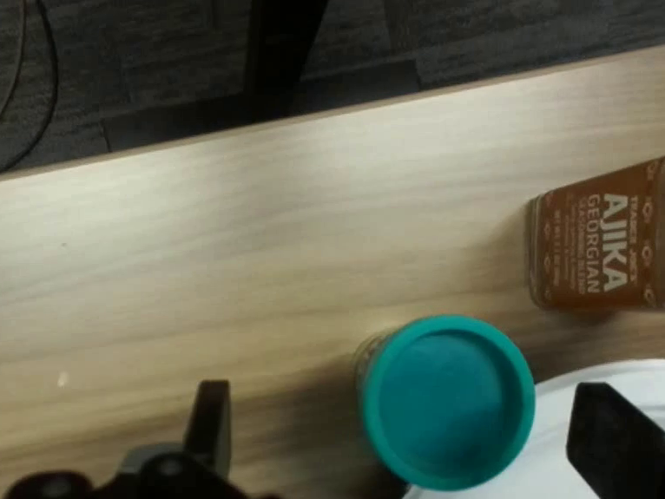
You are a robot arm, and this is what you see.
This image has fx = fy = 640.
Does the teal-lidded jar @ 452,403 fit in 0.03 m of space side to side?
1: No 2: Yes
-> 1
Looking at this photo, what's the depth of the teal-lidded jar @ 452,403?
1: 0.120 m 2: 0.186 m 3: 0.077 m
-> 2
